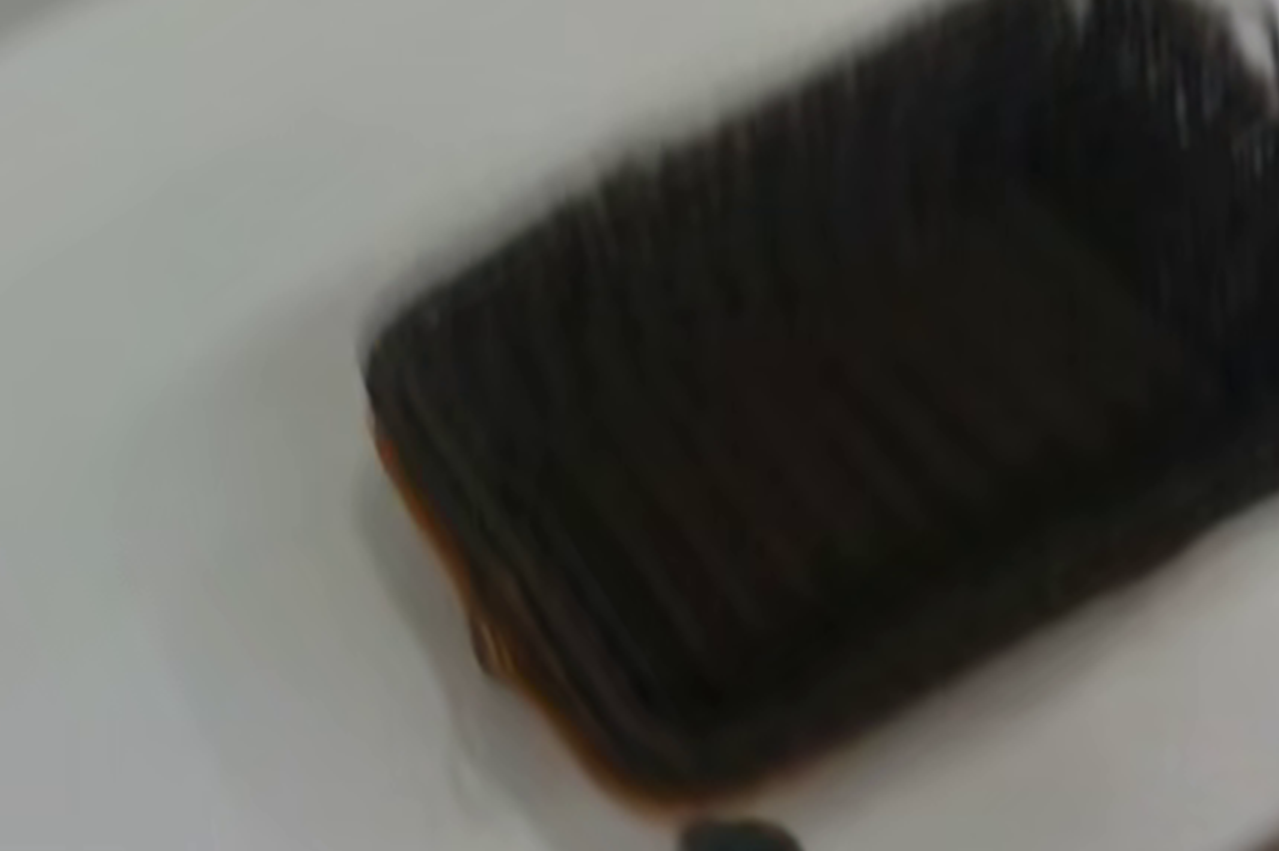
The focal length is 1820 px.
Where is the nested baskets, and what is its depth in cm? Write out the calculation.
Location: (849, 394)
Opposite edges: (754, 106), (1041, 624)
Size in the image = √((1041 − 754)² + (624 − 106)²) = 592 px
Real size ≈ 18.9 cm
Depth = focal length × real size / size in the image = 1820 × 18.9 / 592 = 58.1 cm
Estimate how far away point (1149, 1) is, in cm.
59.6
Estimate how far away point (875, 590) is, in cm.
59.7
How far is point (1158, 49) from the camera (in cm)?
59.9
